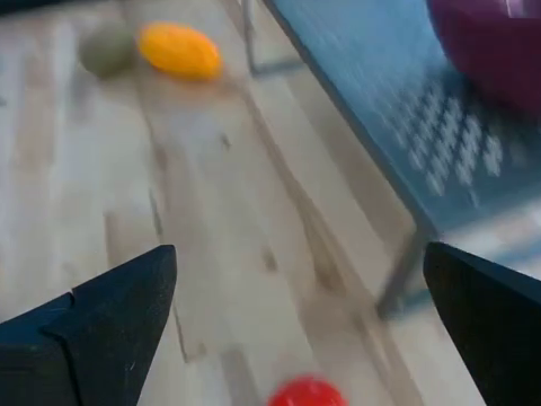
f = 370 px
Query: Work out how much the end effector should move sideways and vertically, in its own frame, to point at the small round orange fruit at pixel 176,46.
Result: 12.0 cm left, 7.3 cm up
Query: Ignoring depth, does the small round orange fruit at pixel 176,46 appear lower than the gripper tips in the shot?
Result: no
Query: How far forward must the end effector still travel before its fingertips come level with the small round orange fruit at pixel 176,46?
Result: 34.6 cm
